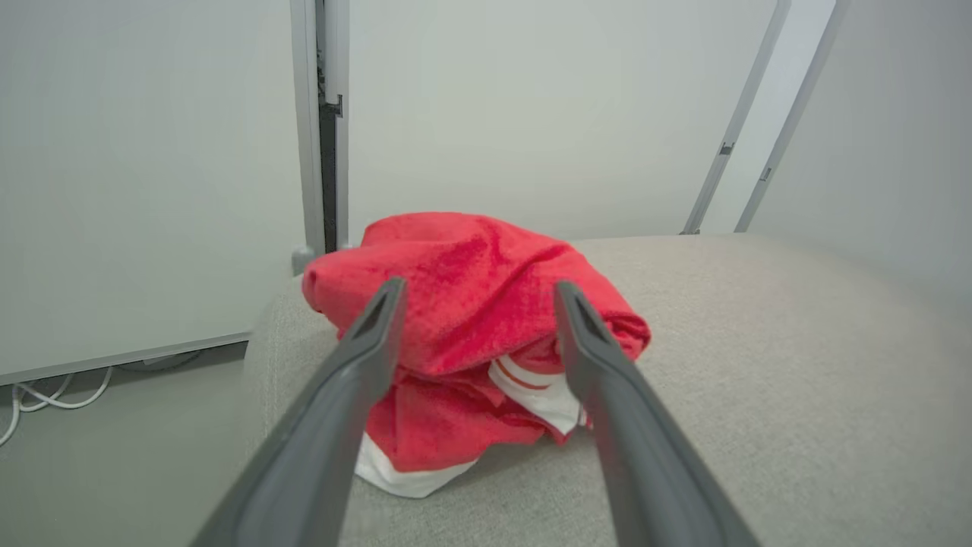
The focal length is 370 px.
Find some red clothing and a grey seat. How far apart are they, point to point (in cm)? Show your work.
Red clothing: at (471, 250), depth ≈ 18.9 cm
Grey seat: at (758, 341), depth ≈ 36.7 cm
Difference across the image ≈ 29.7 cm
Depth difference = 36.7 − 18.9 = 17.8 cm
Straight-line distance = √(difference across the image² + depth difference²) = √(29.7² + 17.8²) = 34.6 cm
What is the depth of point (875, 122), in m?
0.784
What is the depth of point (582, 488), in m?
0.209
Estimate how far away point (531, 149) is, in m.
0.807
